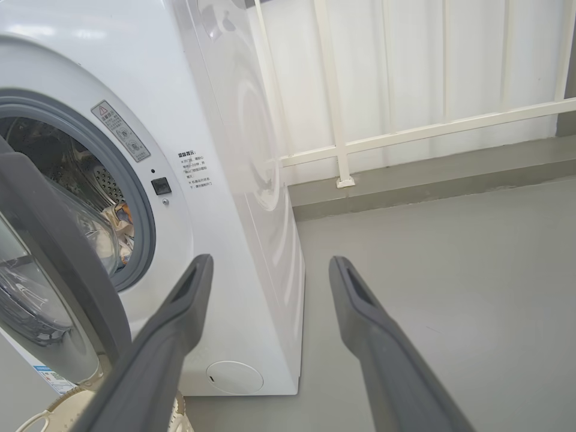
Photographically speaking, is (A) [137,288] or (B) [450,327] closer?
(A) [137,288]

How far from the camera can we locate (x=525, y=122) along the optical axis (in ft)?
3.683

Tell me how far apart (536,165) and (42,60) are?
1.276 m

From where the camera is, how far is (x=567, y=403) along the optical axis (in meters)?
0.446

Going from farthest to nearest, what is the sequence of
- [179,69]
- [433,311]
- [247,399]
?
[433,311] → [247,399] → [179,69]

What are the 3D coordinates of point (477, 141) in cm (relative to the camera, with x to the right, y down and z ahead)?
(71.8, -28.6, 116.2)

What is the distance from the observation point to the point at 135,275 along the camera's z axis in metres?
0.445

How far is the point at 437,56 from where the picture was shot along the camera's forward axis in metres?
0.987

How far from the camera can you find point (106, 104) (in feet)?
1.056

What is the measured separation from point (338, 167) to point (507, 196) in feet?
1.819

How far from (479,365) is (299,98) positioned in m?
0.905

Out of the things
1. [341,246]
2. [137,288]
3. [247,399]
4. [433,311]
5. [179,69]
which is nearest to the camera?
[179,69]

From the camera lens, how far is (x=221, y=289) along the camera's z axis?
16.43 inches

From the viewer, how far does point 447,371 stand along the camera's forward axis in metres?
0.533

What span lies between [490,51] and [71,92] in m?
1.187

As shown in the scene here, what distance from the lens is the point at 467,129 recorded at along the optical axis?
3.441 feet

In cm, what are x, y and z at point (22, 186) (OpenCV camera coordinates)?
(-20.0, -2.2, 19.8)

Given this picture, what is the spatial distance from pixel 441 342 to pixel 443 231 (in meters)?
0.392

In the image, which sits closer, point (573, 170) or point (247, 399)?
point (247, 399)

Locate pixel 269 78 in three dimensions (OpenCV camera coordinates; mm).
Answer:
(-66, -480, 1010)

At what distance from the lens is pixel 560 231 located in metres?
0.779

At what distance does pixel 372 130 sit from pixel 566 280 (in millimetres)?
704

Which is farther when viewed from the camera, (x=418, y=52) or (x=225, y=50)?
(x=418, y=52)
